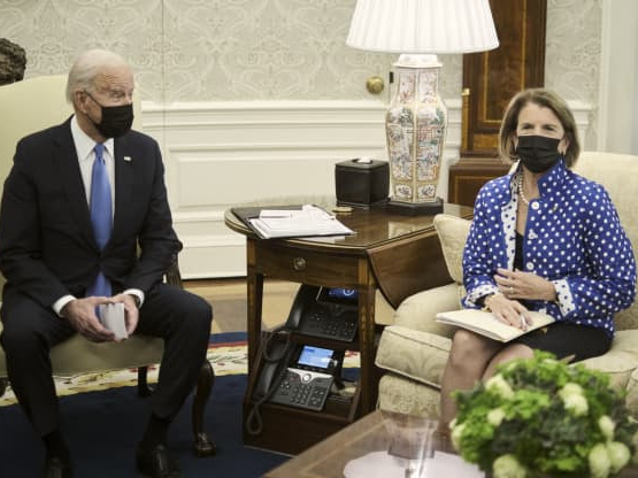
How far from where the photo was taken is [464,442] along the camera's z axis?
1.86 metres

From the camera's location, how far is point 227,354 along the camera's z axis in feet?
13.7

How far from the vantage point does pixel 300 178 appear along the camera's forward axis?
527 centimetres

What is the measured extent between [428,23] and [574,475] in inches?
72.5

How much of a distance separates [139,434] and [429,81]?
1.41 m

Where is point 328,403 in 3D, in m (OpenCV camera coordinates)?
(0.03, 0.48, 3.22)

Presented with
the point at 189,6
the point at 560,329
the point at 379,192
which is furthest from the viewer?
the point at 189,6

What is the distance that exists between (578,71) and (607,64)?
131 mm

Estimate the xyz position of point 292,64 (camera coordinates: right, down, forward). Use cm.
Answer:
(-12, -80, 514)

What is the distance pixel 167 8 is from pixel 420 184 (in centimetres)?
198

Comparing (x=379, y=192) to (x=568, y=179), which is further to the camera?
(x=379, y=192)

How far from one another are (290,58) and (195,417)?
2307 millimetres

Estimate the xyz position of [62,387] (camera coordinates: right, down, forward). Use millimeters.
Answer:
(-881, 512, 3834)

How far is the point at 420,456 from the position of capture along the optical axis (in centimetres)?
228

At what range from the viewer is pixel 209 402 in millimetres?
3718

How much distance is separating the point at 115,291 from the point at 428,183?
1.02 metres

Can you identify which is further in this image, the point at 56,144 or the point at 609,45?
the point at 609,45

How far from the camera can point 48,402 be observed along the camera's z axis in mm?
2983

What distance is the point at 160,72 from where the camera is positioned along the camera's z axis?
16.5ft

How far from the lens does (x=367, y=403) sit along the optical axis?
3.15 m

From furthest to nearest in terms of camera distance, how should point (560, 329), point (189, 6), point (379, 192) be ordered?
point (189, 6) > point (379, 192) > point (560, 329)

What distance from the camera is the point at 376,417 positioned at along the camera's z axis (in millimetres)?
2495

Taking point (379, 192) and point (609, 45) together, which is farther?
point (609, 45)
